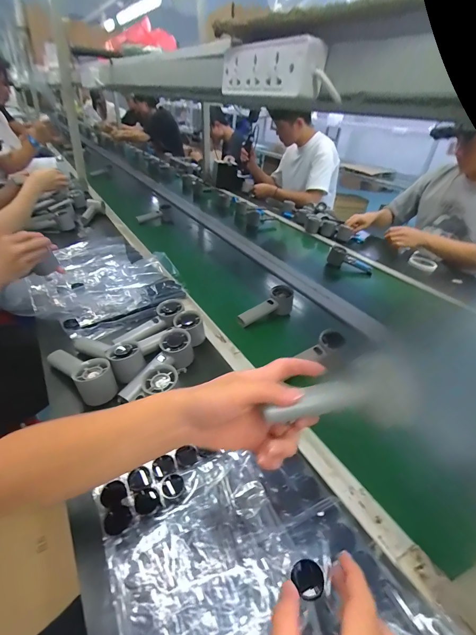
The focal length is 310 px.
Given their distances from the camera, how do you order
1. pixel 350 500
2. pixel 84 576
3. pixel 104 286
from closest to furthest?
pixel 84 576
pixel 350 500
pixel 104 286

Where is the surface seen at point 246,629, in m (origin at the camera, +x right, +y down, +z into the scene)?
(0.008, 0.296, 0.291)

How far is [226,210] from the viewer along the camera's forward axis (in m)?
1.608

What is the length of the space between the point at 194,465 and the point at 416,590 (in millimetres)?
281

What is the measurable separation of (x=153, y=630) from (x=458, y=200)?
159.5cm

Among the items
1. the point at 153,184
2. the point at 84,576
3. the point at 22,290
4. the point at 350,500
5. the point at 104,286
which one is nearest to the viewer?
the point at 84,576

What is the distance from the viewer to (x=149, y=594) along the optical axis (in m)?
0.308

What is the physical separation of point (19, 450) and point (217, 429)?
206 mm

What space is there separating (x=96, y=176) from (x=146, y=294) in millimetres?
1571

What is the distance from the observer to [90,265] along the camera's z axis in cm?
87.5

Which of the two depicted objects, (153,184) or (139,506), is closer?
(139,506)

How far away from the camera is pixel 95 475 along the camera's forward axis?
0.307 metres

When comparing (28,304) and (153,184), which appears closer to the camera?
(28,304)

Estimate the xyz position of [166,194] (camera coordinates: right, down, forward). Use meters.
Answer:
(-0.483, -0.828, 2.060)

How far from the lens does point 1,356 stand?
0.770m

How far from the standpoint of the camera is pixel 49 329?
64.8 cm

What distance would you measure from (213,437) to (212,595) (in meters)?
0.165

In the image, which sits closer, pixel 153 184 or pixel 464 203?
pixel 464 203

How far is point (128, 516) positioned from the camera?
0.359 meters

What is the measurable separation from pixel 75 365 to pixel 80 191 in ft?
3.544

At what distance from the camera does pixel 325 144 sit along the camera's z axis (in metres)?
1.672

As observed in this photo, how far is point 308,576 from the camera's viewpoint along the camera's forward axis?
0.291 meters

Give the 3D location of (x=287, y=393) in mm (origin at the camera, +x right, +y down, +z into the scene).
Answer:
(45, 68, 276)
